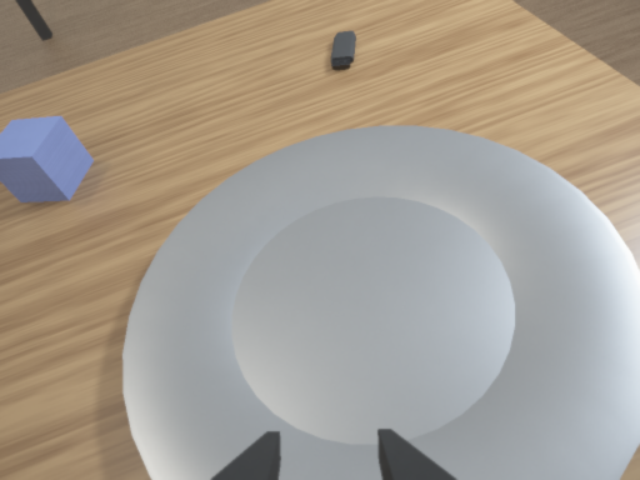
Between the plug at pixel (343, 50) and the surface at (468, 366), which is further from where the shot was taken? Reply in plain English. Between the surface at (468, 366) and the plug at pixel (343, 50), the one lying at greater depth is the plug at pixel (343, 50).
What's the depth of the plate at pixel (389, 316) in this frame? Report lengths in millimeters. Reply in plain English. Looking through the camera, the plate at pixel (389, 316) is about 219 millimeters away.
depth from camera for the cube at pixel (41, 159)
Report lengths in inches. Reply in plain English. The camera sees the cube at pixel (41, 159) at a depth of 11.9 inches.
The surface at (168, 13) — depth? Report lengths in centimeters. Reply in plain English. The z-distance from the camera to the surface at (168, 13) is 215.8 centimeters.
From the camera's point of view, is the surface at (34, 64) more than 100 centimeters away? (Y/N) Y
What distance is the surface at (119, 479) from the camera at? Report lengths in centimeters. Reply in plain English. The range from the camera to the surface at (119, 479) is 20.1 centimeters.
